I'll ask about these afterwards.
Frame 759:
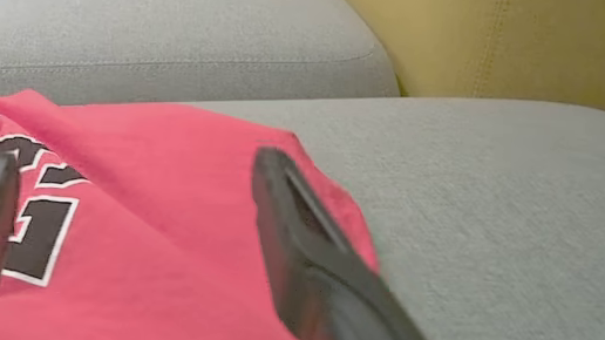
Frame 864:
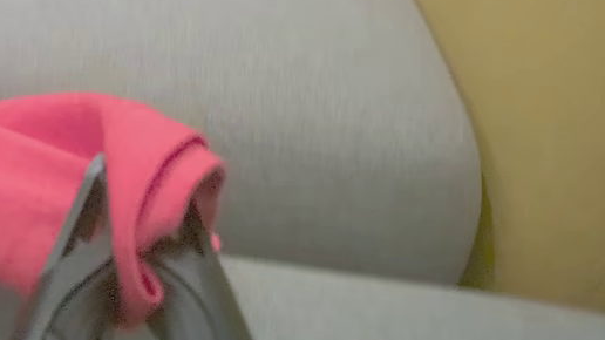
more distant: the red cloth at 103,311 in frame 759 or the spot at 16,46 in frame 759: the spot at 16,46 in frame 759
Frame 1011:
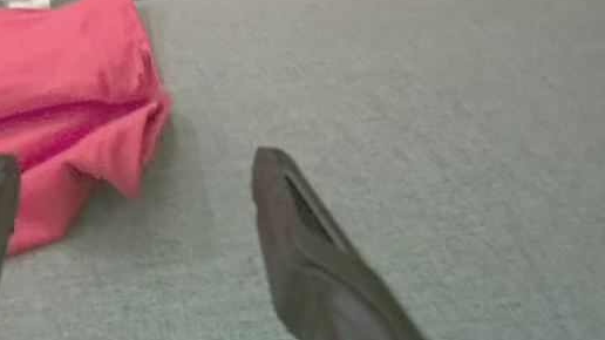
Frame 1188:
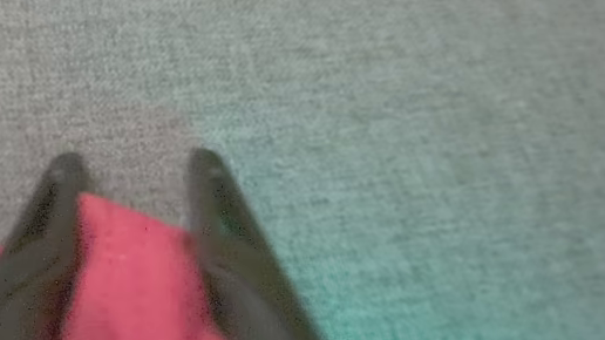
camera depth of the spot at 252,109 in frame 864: 42 cm
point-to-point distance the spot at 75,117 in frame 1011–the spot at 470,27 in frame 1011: 20 cm
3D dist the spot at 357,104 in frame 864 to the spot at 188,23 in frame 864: 15 cm
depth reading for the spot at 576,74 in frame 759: 60 cm
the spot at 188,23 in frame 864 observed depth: 46 cm
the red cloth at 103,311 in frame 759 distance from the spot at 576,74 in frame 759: 52 cm
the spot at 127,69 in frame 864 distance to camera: 41 cm
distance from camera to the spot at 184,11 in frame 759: 65 cm
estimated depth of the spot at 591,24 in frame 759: 58 cm
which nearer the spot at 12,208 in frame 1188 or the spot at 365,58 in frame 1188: the spot at 12,208 in frame 1188
